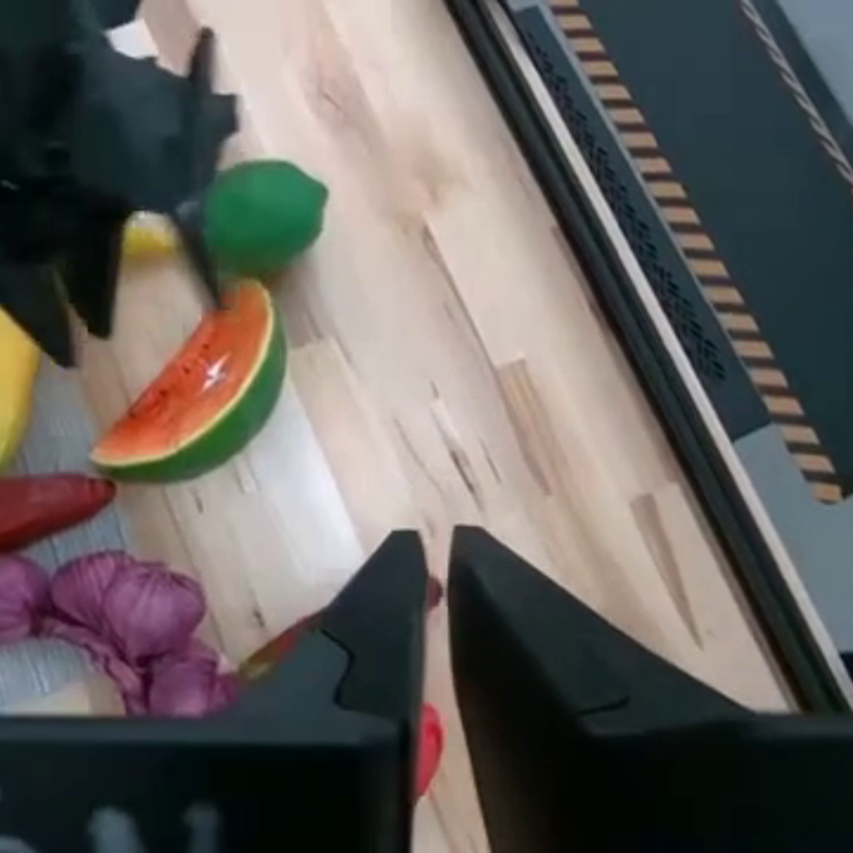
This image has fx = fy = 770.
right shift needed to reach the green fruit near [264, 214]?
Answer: Nope.
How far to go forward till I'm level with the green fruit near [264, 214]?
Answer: Approx. 376 millimeters.
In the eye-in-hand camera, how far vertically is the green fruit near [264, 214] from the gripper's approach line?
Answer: 16 millimeters up.
